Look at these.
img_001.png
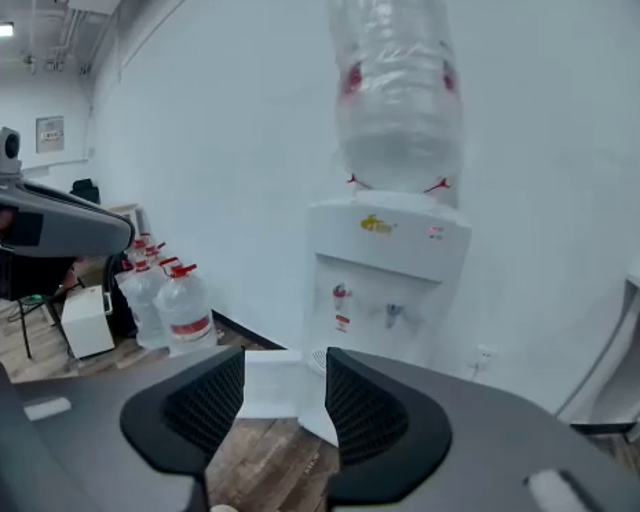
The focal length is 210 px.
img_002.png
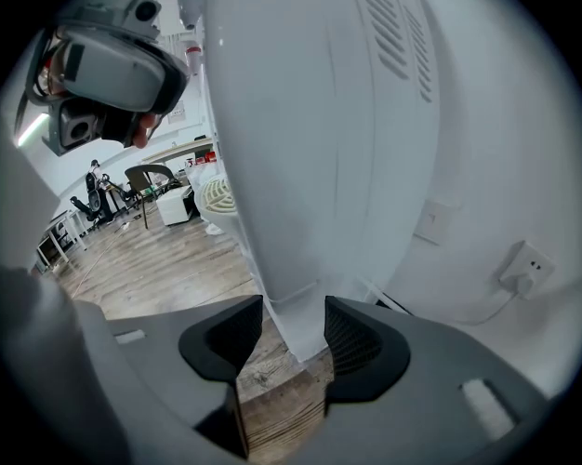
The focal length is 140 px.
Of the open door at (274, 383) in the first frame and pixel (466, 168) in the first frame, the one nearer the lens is pixel (466, 168) in the first frame.
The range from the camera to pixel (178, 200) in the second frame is 99.8 cm.
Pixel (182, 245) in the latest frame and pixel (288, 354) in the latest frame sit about 92.5 cm from each other.
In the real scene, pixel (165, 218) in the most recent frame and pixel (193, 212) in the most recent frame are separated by 28.5 cm, point to point.
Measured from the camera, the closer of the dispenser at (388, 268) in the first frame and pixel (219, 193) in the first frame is the dispenser at (388, 268) in the first frame.
